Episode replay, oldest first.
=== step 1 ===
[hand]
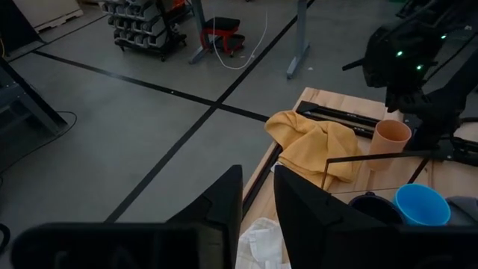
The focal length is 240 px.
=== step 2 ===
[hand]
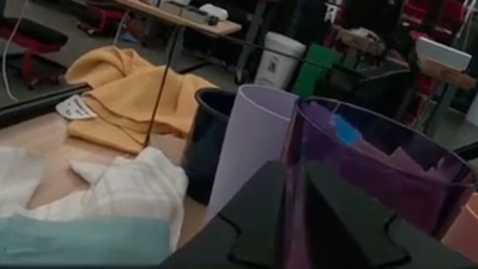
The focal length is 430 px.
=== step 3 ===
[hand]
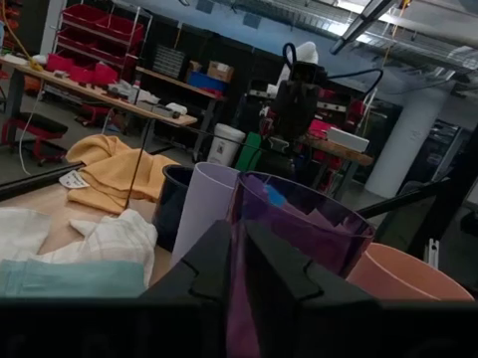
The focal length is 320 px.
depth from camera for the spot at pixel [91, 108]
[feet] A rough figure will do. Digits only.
15
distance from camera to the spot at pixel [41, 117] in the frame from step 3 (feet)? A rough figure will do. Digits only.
9
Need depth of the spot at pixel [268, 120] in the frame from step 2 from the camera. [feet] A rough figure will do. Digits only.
1
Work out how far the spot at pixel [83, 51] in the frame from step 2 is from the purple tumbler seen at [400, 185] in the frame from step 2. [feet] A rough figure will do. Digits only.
13
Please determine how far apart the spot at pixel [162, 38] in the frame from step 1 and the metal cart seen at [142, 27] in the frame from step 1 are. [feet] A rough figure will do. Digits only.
1
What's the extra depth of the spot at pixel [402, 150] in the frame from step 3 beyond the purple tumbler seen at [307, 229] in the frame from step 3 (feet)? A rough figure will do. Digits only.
18
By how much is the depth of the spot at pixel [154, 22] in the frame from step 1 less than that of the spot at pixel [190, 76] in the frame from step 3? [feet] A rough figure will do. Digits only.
6
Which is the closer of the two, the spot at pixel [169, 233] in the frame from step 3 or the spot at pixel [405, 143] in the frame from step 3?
spot at pixel [169, 233] in the frame from step 3
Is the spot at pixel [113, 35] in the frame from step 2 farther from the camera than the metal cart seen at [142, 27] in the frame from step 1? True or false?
True.
